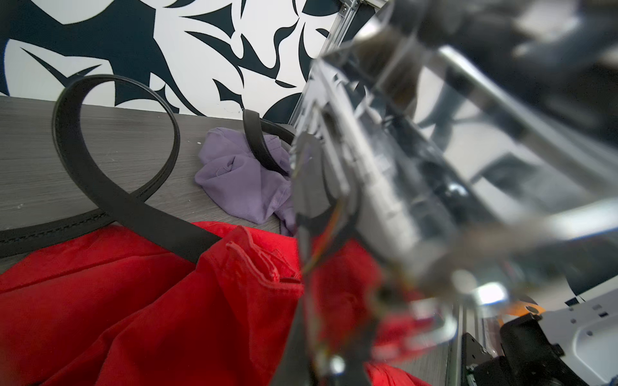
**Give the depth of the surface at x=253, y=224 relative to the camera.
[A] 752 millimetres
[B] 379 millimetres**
B

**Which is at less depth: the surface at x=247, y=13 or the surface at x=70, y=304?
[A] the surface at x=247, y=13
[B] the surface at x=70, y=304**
B

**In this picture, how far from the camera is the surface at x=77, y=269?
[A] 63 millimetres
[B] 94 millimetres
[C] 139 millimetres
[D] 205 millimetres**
D

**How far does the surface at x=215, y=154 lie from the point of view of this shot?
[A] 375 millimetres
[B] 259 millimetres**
A

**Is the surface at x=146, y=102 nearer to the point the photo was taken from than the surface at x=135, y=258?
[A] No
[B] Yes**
A

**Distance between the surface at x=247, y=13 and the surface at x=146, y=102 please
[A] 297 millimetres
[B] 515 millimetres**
A

